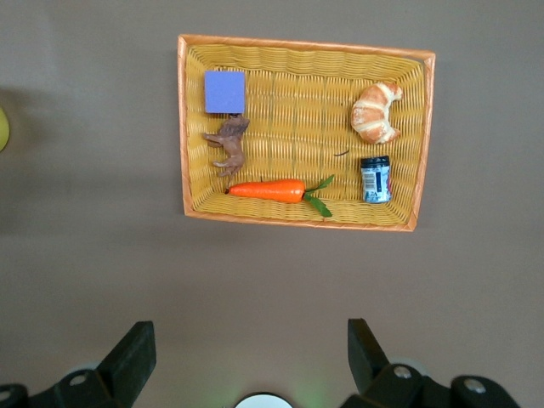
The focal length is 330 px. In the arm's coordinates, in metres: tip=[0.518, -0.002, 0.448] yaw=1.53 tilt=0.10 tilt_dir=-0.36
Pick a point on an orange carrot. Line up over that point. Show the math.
Orange carrot: at (287, 190)
Spot straight below the gripper: (272, 190)
Gap right in the picture ~ 0.026 m
Gap up in the picture ~ 0.000 m
Picture right, in the arm's axes = (cos(yaw), sin(yaw)) = (cos(1.53), sin(1.53)) = (0.041, 0.999)
Picture up, in the arm's axes = (-sin(yaw), cos(yaw)) = (-0.999, 0.041)
Move = gap right * picture right + gap up * picture up = 0.026 * (0.041, 0.999) + 0.000 * (-0.999, 0.041) = (0.001, 0.026) m
New position = tip + move = (0.518, -0.002) + (0.001, 0.026) = (0.519, 0.024) m
Distance to move = sqrt(0.001**2 + 0.026**2) = 0.026 m
Lined up before moving (within 0.02 m)? 0.026 >= 0.02, so no
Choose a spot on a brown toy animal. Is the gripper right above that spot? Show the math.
Brown toy animal: at (233, 127)
Spot straight below the gripper: (272, 190)
Gap right in the picture ~ -0.062 m
Gap up in the picture ~ 0.106 m
Picture right, in the arm's axes = (cos(yaw), sin(yaw)) = (cos(1.53), sin(1.53)) = (0.041, 0.999)
Picture up, in the arm's axes = (-sin(yaw), cos(yaw)) = (-0.999, 0.041)
Move = gap right * picture right + gap up * picture up = -0.062 * (0.041, 0.999) + 0.106 * (-0.999, 0.041) = (-0.108, -0.058) m
New position = tip + move = (0.518, -0.002) + (-0.108, -0.058) = (0.410, -0.060) m
Distance to move = sqrt((-0.108)**2 + (-0.058)**2) = 0.123 m
Lined up (within 0.02 m)? 0.123 >= 0.02, so no
